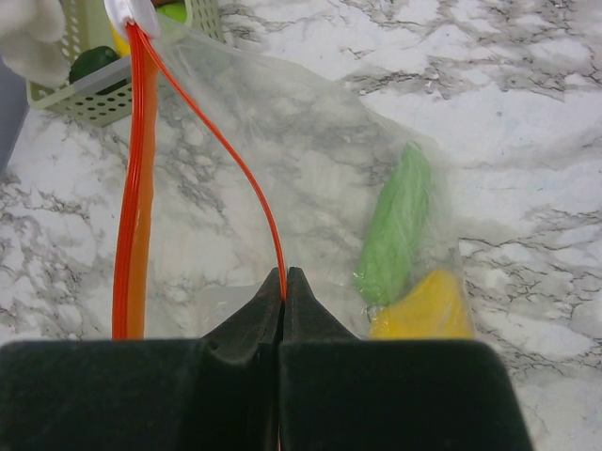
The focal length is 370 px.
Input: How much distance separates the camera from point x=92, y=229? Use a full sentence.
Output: Point x=92, y=229 has a depth from the camera of 0.44m.
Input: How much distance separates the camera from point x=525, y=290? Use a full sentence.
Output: Point x=525, y=290 has a depth from the camera of 0.28m.
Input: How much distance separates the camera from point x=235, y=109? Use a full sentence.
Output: Point x=235, y=109 has a depth from the camera of 0.40m.
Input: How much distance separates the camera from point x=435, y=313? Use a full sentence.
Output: Point x=435, y=313 has a depth from the camera of 0.28m.
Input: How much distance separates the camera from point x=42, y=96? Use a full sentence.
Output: Point x=42, y=96 has a depth from the camera of 0.40m.
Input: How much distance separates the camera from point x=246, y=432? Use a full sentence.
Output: Point x=246, y=432 has a depth from the camera of 0.06m.
